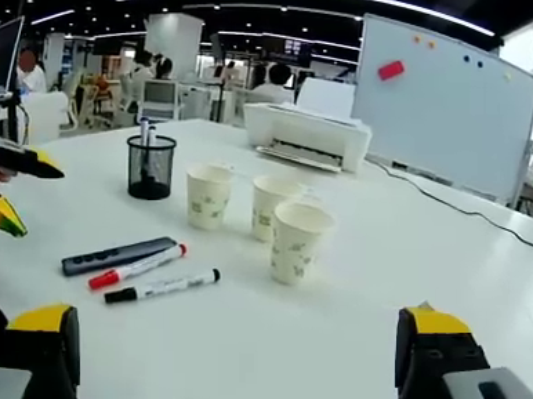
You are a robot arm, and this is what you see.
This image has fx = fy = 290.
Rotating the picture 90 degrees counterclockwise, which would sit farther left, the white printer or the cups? the white printer
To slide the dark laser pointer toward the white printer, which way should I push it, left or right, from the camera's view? right
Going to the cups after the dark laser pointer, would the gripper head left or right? right
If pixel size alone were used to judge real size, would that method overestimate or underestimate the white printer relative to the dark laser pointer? underestimate
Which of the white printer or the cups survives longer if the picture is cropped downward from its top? the cups
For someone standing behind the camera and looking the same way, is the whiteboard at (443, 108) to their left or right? right
